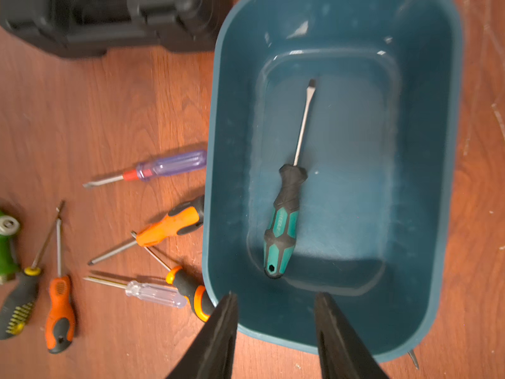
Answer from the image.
If I put my fingers on the left side of the long teal screwdriver near (280, 233), from the camera's view, are they between the long teal screwdriver near (280, 233) and the orange-handled screwdriver near (62, 317)?
Answer:
yes
If the orange-handled screwdriver near (62, 317) and the long teal screwdriver near (280, 233) were packed in a box in reverse order from how the photo shows them, which side would the orange-handled screwdriver near (62, 317) be on, left or right?
Answer:
right
After turning the picture upside down, would the orange-handled screwdriver near (62, 317) end up nearer the top edge than the long teal screwdriver near (280, 233)?
Answer:
yes
